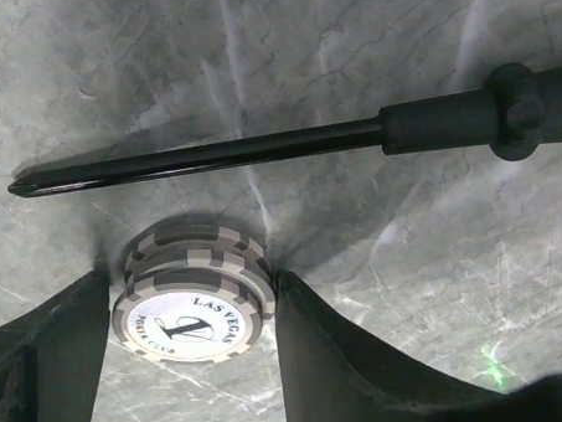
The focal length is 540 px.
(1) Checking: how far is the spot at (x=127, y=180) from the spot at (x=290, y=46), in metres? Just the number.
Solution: 0.044
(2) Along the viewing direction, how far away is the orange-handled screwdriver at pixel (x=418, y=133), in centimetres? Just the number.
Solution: 10.3
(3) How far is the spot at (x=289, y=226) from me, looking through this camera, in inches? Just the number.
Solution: 5.4
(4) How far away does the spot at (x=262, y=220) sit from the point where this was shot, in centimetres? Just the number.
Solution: 13.4
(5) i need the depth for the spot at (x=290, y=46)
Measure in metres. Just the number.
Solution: 0.101
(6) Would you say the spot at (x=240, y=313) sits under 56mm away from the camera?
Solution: no
